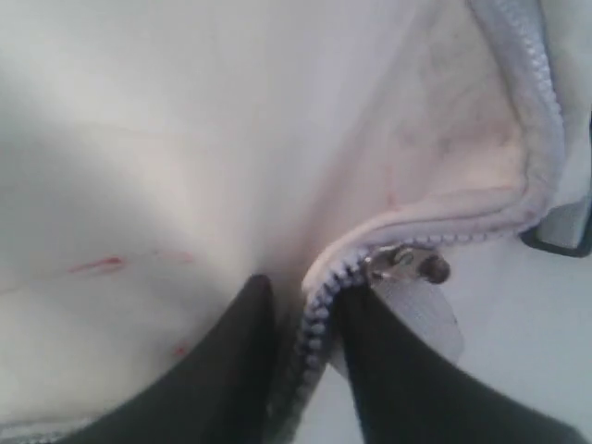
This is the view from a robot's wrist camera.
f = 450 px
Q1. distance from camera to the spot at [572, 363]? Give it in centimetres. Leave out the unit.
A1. 21.9

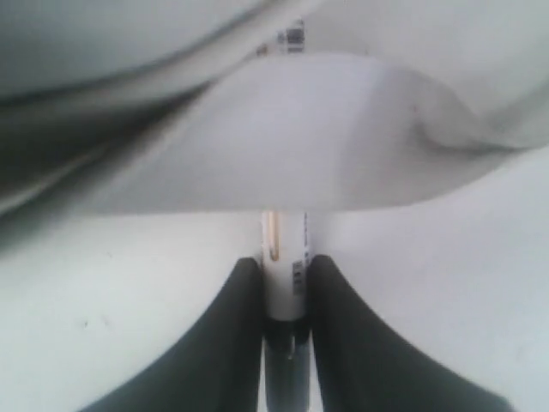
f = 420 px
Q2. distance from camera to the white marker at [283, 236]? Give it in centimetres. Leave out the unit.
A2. 11.3

